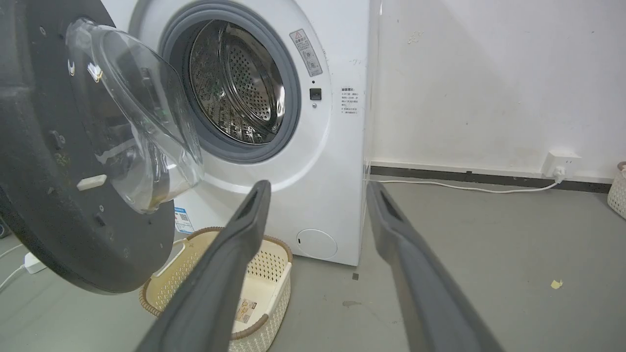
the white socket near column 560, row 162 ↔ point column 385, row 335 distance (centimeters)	87
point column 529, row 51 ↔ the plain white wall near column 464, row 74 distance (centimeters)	19
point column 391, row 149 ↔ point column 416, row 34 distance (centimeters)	42
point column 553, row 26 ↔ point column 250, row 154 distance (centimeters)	95
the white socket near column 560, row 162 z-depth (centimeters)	81
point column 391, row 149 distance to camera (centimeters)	101
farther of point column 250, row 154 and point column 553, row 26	point column 553, row 26
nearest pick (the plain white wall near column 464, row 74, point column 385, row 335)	point column 385, row 335
